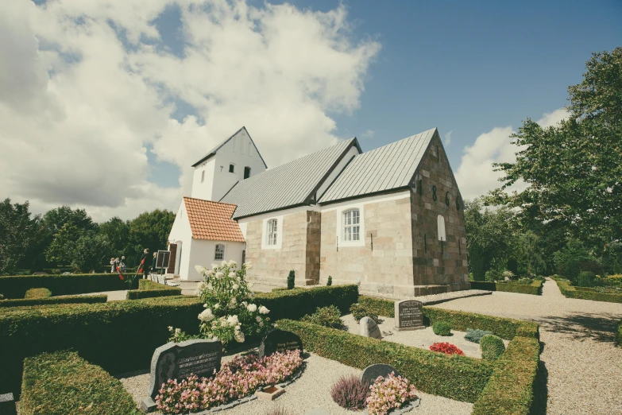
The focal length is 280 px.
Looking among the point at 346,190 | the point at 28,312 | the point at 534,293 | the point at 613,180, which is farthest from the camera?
the point at 534,293

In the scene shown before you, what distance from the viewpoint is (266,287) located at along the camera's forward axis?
1609 cm

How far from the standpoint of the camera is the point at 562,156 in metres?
8.90

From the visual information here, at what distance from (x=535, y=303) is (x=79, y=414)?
58.5ft

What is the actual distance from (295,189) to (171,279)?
32.9 feet

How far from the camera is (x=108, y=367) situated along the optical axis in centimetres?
625

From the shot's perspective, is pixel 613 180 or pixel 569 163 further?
pixel 569 163

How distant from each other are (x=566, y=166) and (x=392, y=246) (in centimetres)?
693

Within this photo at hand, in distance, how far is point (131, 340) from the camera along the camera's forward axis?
6660 mm

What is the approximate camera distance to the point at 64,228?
1341 inches

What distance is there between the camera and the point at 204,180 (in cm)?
2980

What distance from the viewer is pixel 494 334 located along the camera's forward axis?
29.3 ft

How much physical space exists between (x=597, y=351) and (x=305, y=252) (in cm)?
1167

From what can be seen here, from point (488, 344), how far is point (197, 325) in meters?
7.61

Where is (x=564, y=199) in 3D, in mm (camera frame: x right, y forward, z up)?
(7802, 8711, 232)

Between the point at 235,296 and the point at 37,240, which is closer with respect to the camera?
the point at 235,296

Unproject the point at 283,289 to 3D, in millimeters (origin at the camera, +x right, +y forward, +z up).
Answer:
(-1132, 11516, -3346)

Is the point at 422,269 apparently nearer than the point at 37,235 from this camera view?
Yes

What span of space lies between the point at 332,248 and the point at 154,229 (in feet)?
95.0

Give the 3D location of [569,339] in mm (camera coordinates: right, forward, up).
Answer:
(7628, 8359, -3908)

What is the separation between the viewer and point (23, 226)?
2592 cm

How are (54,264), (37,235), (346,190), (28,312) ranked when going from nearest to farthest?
(28,312) → (346,190) → (37,235) → (54,264)

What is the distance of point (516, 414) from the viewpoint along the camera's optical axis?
371 cm
